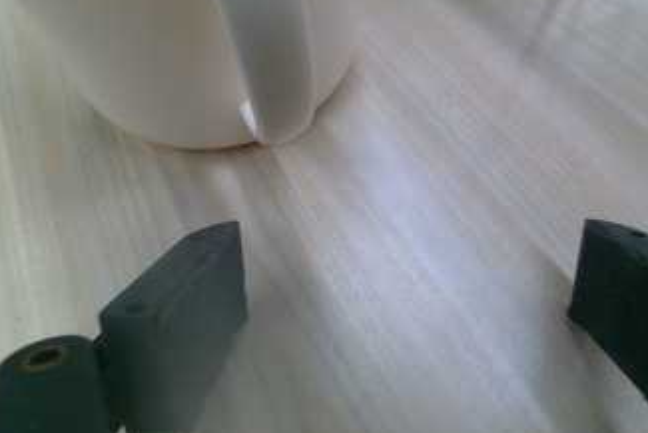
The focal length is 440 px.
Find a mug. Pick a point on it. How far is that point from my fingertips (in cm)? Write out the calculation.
Where the fingertips would meet: at (406, 246), depth ≈ 11.2 cm
Mug: at (206, 62), depth ≈ 9.6 cm
Forward = object depth - fingertip depth = 9.6 - 11.2 = -1.6 cm
Right of the fingertips ≈ -4.6 cm
Down from the fingertips ≈ -4.2 cm
Distance = sqrt(forward^2 + right^2 + down^2) = sqrt((-1.6)^2 + (-4.6)^2 + (-4.2)^2) = 6.4 cm
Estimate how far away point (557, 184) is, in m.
0.120
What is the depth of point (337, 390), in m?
0.095
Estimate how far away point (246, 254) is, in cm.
11.0
